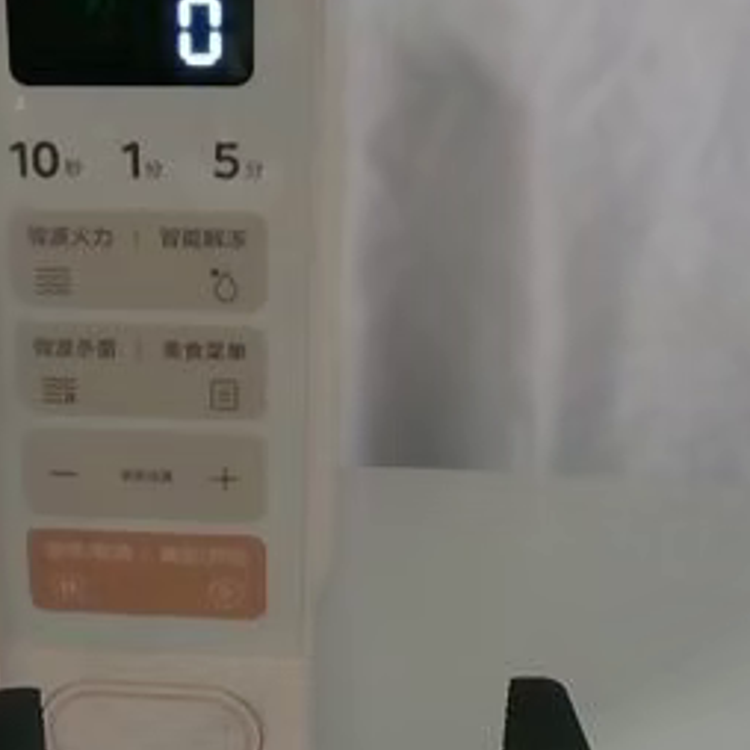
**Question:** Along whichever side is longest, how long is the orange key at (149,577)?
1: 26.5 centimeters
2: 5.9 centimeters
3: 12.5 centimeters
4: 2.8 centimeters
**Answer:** 2

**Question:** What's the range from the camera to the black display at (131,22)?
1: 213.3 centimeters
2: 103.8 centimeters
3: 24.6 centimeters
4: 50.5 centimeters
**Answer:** 3

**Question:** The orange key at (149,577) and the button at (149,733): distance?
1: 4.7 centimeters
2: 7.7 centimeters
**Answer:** 1

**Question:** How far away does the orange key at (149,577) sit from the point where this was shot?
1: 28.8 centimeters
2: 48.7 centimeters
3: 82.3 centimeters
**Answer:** 1

